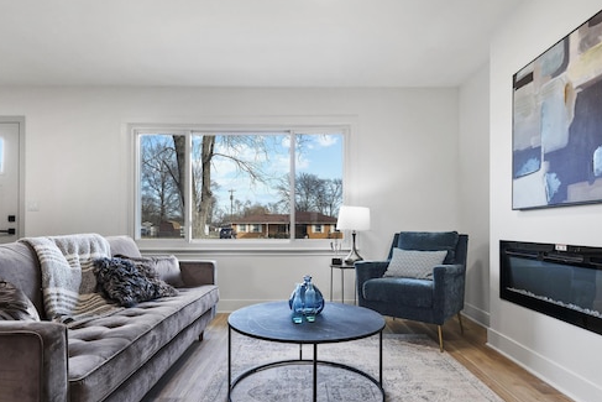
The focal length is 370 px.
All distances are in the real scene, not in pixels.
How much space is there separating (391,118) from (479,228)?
146cm

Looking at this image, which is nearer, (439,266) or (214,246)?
(439,266)

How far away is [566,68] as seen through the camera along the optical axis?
2.07 metres

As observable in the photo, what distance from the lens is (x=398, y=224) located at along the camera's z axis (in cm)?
403

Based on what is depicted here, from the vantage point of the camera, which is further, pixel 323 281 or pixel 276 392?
pixel 323 281

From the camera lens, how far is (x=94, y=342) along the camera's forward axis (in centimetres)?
158

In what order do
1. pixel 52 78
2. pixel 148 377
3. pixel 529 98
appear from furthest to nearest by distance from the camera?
pixel 52 78, pixel 529 98, pixel 148 377

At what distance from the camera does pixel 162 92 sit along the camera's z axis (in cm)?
408

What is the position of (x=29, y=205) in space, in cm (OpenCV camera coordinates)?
(-290, 6, 397)

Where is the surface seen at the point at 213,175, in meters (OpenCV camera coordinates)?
(-0.98, -0.28, 4.17)

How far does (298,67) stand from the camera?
3574 mm

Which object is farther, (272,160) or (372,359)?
(272,160)

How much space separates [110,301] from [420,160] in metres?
3.24

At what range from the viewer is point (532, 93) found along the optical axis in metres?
2.36

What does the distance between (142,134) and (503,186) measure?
3.54 m

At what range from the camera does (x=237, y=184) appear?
417 centimetres

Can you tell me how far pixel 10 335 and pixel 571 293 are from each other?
2539 mm

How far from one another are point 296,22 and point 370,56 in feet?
2.80

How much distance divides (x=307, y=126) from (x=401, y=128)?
1.02 meters

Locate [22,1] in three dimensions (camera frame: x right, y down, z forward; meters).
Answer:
(-1.85, -1.32, 2.54)

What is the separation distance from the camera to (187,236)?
4061 millimetres

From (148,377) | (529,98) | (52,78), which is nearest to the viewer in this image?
(148,377)

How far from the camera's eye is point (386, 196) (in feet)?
13.3
